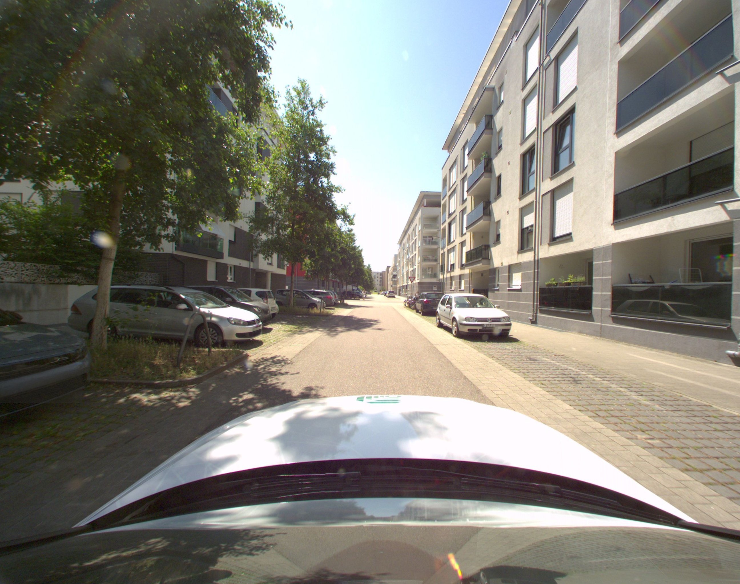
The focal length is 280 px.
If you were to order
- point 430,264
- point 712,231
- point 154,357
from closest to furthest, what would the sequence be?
1. point 154,357
2. point 712,231
3. point 430,264

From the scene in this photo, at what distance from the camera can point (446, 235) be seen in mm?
29772

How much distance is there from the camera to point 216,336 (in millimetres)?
6561

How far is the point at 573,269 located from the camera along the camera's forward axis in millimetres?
12524

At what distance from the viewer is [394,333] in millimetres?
9779

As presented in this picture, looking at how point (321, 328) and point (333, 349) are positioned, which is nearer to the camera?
point (333, 349)

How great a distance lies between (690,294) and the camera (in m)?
6.59

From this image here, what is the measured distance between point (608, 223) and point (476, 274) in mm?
12543

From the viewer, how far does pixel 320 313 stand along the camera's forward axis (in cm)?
1691

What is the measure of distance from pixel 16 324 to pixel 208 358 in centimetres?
238

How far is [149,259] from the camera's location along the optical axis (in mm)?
14127

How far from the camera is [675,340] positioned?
6822 millimetres

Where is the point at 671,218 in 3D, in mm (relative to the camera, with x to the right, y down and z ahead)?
(7482, -1788, 6997)

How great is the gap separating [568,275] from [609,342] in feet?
17.2

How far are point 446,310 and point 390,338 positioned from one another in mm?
2838

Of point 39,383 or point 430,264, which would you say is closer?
point 39,383

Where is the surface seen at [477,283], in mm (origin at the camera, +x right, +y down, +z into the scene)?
(7856, -561, 21353)

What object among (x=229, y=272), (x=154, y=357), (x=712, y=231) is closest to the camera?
(x=154, y=357)

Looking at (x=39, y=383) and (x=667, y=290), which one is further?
(x=667, y=290)

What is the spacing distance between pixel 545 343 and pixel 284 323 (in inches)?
388

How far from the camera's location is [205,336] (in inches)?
268

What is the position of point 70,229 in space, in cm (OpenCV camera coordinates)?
(-1124, -223, 1021)

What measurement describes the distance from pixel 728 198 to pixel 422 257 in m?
41.8
